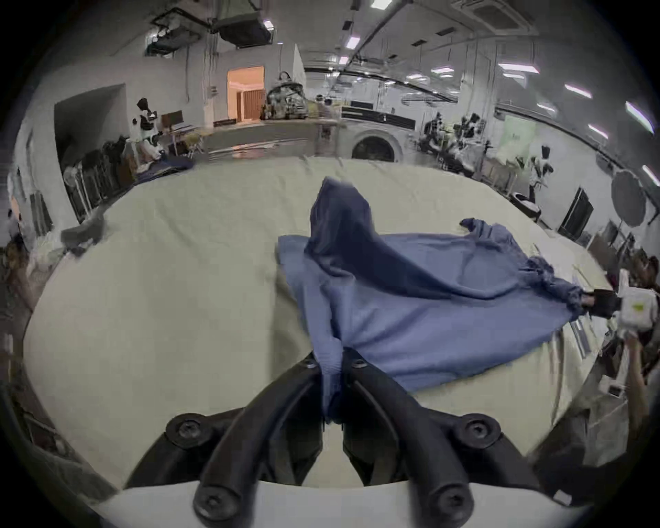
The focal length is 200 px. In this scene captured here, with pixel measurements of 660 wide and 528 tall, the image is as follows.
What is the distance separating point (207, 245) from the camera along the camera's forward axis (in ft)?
1.01

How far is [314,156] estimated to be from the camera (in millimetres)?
825

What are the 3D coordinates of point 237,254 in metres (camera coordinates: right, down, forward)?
(-0.155, -0.017, 0.303)

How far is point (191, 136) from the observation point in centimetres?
59.1

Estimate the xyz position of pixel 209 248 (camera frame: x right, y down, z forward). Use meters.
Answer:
(-0.214, -0.029, 0.305)

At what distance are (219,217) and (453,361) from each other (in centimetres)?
47.4

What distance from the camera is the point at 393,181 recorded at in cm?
63.9

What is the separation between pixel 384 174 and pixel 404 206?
0.930 feet

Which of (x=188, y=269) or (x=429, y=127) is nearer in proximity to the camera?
(x=188, y=269)

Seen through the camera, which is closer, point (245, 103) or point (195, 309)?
point (195, 309)

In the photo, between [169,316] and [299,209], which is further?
[299,209]

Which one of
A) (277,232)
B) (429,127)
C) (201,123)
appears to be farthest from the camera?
(429,127)

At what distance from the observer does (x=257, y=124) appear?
74.2 centimetres

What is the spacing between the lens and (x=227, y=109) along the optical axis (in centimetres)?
406.5

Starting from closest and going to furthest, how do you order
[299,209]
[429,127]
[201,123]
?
1. [299,209]
2. [201,123]
3. [429,127]

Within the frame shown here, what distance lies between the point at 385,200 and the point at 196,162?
2.967 ft

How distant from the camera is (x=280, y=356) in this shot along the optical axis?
19.8 centimetres

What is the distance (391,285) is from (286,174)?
0.53 meters

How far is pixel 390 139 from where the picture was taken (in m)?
1.24

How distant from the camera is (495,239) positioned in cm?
37.8

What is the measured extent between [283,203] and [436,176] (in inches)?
31.59

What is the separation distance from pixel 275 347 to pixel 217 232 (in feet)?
0.85

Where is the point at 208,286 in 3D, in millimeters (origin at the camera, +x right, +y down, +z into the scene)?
(-178, 32, 249)
